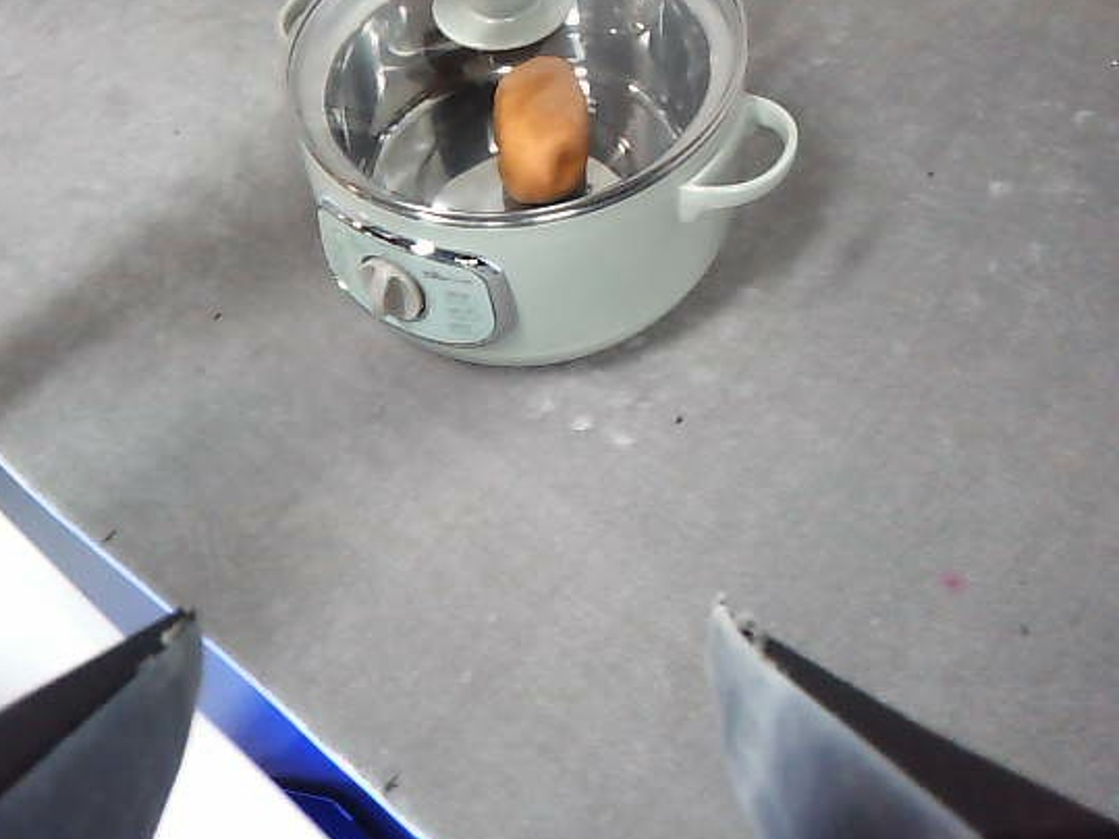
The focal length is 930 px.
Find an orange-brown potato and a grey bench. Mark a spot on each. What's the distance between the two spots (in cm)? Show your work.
Orange-brown potato: at (542, 131), depth ≈ 50.4 cm
Grey bench: at (623, 499), depth ≈ 50.5 cm
Difference across the image ≈ 20.3 cm
Depth difference = 50.5 - 50.4 = 0.1 cm
Straight-line distance = sqrt(difference across the image^2 + depth difference^2) = sqrt(20.3^2 + 0.1^2) = 20.3 cm
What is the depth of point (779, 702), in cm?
11.1
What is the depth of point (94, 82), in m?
0.725
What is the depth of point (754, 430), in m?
0.515
